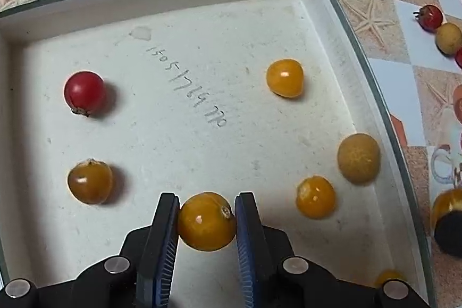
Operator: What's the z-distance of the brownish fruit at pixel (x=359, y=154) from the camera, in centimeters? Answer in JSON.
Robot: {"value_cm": 16.3}
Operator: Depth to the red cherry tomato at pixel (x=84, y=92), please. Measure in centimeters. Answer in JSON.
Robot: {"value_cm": 15.9}
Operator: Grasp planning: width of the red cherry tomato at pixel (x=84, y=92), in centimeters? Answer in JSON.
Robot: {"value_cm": 2.2}
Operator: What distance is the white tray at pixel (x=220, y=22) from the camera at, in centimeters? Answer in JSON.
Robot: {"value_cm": 20.3}
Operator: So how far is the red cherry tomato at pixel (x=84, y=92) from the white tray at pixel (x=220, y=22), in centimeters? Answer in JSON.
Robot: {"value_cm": 9.6}
